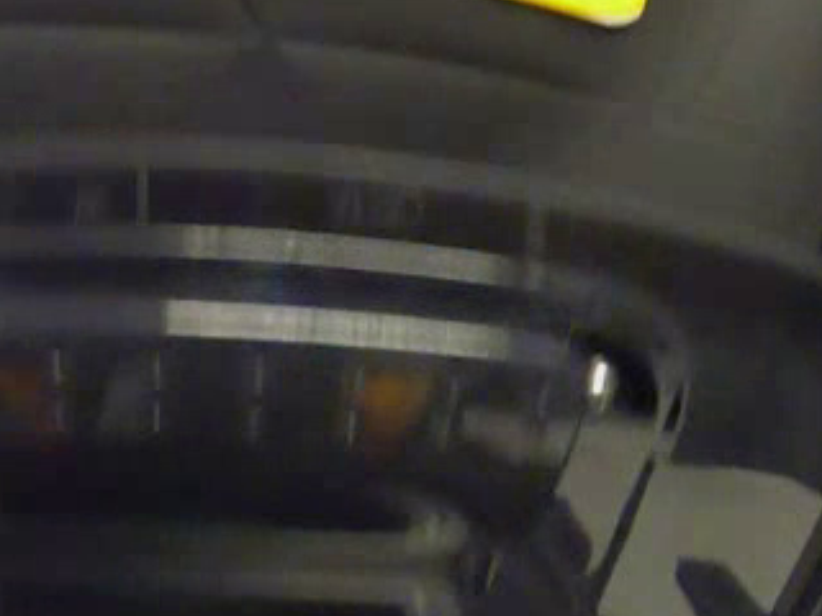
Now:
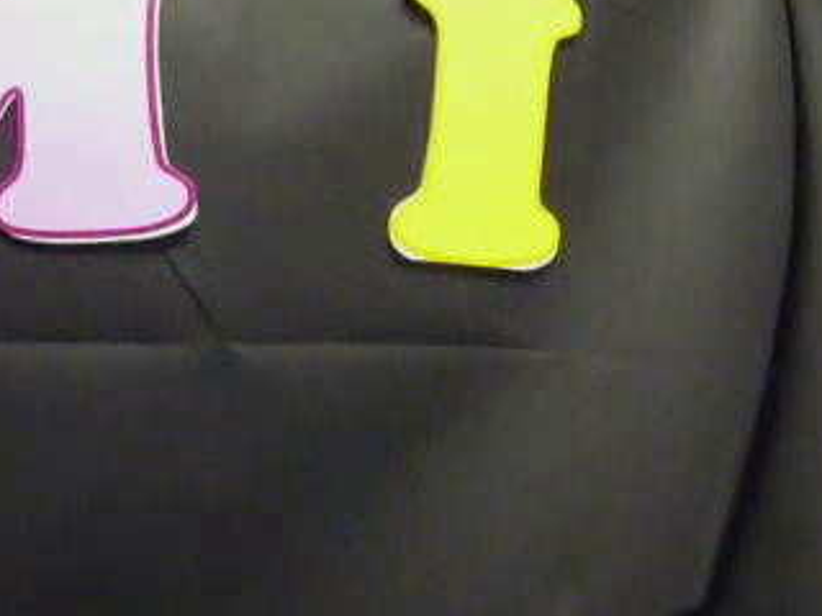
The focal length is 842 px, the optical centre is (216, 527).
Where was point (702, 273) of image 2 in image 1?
[789, 66]
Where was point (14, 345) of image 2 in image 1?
[34, 36]
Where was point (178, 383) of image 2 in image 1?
[214, 85]
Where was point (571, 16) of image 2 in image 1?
out of view
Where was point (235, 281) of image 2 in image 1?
out of view
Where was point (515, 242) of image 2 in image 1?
out of view
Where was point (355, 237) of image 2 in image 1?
out of view
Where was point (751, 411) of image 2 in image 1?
out of view
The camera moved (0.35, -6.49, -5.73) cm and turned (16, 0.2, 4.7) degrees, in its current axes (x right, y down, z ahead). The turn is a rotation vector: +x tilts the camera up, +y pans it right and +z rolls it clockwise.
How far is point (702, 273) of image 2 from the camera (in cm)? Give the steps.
Match in image 1: (789, 66)
Lens distortion: too large to triangulate
Estimated depth ≈ 62.8 cm
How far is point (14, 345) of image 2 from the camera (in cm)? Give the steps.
Match in image 1: (34, 36)
Lens distortion: too large to triangulate
Estimated depth ≈ 59.4 cm
